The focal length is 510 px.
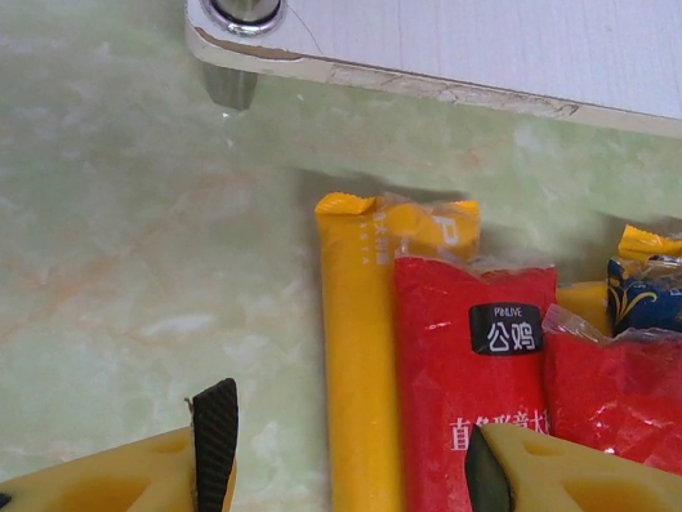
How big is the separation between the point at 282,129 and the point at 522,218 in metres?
0.140

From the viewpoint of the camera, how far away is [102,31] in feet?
0.769

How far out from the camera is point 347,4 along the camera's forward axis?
19.9 cm

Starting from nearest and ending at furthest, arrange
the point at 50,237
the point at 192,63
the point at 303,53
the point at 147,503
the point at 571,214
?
the point at 147,503, the point at 303,53, the point at 50,237, the point at 192,63, the point at 571,214

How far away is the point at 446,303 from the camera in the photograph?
19.8 centimetres

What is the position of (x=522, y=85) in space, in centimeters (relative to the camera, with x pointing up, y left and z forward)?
(7.4, -7.9, 21.7)

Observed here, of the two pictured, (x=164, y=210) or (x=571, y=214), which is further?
(x=571, y=214)

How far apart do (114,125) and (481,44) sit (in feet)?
0.541

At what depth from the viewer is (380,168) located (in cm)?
26.1

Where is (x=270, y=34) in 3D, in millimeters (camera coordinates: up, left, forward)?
(81, 26, 186)

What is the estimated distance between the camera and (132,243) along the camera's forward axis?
21.8cm

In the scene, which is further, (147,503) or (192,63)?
(192,63)

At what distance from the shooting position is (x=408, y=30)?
20.4 cm

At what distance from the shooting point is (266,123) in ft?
0.815

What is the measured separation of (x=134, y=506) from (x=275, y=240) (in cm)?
18.0

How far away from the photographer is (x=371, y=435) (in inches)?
7.97

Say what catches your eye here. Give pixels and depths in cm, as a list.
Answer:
- shelf [517,14]: 22.4 cm
- long yellow spaghetti bag [356,375]: 20.8 cm
- long red spaghetti bag [441,381]: 19.2 cm

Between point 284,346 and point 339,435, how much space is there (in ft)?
0.151
